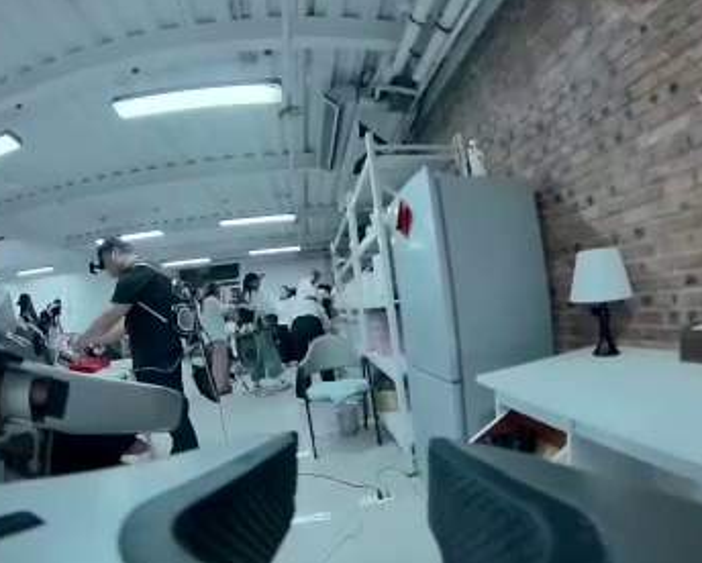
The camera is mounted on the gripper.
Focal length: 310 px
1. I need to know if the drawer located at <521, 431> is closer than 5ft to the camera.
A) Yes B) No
A
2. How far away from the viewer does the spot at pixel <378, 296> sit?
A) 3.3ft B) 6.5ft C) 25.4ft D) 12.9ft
B
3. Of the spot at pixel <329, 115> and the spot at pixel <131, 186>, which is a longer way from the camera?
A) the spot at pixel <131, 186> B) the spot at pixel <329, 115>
A
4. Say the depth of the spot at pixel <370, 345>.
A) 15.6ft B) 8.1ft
B
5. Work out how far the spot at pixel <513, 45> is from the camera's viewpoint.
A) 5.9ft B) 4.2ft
B
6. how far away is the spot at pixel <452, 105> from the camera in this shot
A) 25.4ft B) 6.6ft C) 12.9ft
B
